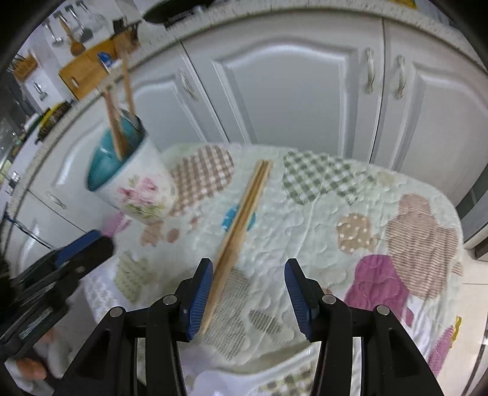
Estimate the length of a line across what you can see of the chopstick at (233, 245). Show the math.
Actual size ≈ 2.3 cm
Edge pixels: (222, 242), (240, 248)
Size in the image = √((240 - 222)² + (248 - 242)²) = 19 px
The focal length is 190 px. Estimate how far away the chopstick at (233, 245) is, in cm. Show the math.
Depth = focal length × actual size / size in the image = 190 × 2.3 / 19 = 23.0 cm
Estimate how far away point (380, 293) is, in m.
0.140
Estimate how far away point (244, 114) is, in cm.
46.1
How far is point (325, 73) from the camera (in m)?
0.282
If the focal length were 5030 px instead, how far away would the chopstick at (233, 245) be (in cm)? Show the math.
Depth = focal length × actual size / size in the image = 5030 × 2.3 / 19 = 608.9 cm
